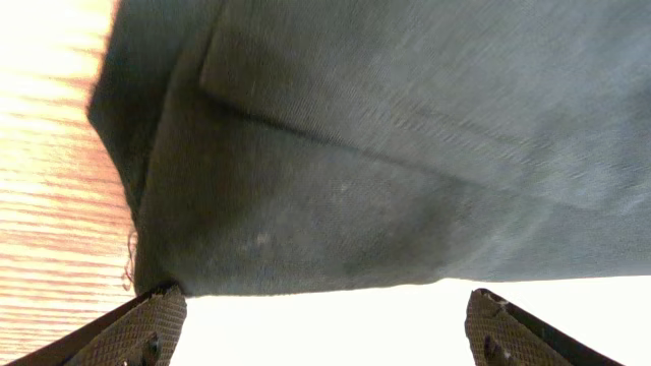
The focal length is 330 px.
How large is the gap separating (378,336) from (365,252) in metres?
0.041

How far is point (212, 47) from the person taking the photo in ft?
0.338

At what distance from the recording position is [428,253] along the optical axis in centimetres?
13.4

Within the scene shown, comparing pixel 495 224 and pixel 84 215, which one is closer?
pixel 84 215

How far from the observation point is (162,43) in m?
0.102

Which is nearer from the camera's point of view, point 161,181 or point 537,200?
point 161,181

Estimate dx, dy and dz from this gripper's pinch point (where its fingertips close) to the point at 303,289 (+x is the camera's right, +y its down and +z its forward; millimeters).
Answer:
(-8, 8, 35)

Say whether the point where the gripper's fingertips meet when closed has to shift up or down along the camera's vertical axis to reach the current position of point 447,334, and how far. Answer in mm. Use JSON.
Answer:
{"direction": "down", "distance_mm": 34}

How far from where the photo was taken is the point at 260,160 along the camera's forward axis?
0.115 m

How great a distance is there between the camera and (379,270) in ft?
0.437

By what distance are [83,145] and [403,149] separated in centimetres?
10.9

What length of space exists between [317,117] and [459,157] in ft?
0.185

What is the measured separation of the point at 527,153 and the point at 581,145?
0.079 feet

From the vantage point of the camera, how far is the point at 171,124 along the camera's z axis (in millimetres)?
109

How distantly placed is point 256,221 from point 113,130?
0.056 m

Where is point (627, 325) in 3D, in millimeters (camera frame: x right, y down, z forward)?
(149, 70, 162)

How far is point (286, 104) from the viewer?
110 millimetres

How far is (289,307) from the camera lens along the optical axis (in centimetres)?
13.3

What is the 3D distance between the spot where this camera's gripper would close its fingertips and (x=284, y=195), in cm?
4.1

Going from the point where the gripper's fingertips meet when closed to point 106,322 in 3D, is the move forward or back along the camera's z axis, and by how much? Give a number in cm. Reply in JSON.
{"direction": "back", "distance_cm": 2.8}

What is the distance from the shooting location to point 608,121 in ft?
0.431

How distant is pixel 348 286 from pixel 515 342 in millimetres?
70

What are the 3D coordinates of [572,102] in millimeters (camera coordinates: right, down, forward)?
(95, -32, 127)

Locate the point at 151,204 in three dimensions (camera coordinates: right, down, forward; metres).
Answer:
(-0.061, 0.007, 0.113)
